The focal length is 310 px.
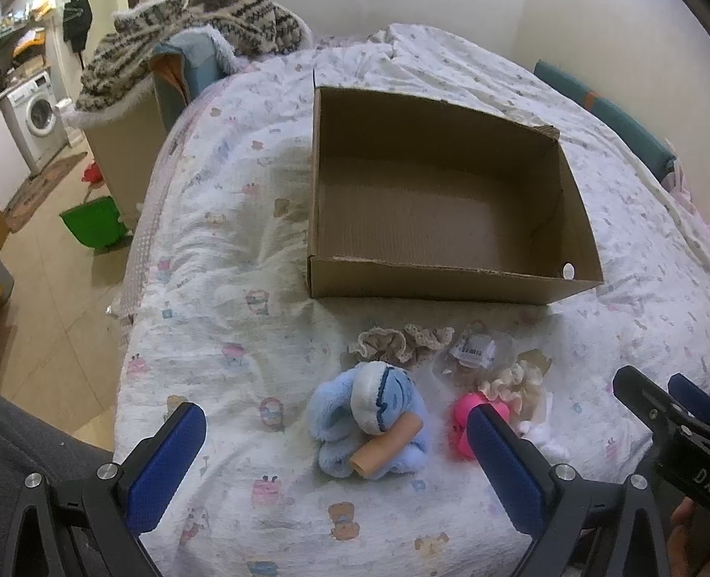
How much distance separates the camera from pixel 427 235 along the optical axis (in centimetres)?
33.0

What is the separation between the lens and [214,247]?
0.987 feet

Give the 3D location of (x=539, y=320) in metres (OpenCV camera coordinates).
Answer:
(0.203, 0.031, 0.297)

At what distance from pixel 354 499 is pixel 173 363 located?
0.580 feet

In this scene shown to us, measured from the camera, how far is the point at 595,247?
0.813 feet

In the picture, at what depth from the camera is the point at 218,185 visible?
1.126 ft

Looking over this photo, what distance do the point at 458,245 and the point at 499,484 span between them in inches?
11.31

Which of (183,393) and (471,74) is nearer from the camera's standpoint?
(183,393)

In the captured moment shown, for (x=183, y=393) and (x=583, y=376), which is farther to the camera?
(x=583, y=376)

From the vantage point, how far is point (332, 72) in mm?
747

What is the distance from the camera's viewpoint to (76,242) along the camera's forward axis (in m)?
0.925

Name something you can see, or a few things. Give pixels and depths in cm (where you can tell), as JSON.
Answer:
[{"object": "pink plastic toy", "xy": [461, 424]}, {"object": "cream scrunchie", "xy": [517, 382], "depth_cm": 22.3}, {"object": "washing machine", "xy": [38, 117]}, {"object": "green bin", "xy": [93, 220], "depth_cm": 78.3}, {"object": "blue plush fish toy", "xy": [371, 424], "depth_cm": 16.4}, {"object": "small clear packet", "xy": [479, 354]}]

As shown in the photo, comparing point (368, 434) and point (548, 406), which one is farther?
point (548, 406)

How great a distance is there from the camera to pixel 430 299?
29.4 cm

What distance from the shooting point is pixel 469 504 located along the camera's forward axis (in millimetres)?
170

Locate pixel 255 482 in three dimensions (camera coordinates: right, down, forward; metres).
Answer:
(-0.068, 0.133, 0.176)

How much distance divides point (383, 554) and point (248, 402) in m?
0.152

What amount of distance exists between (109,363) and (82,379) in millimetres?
124
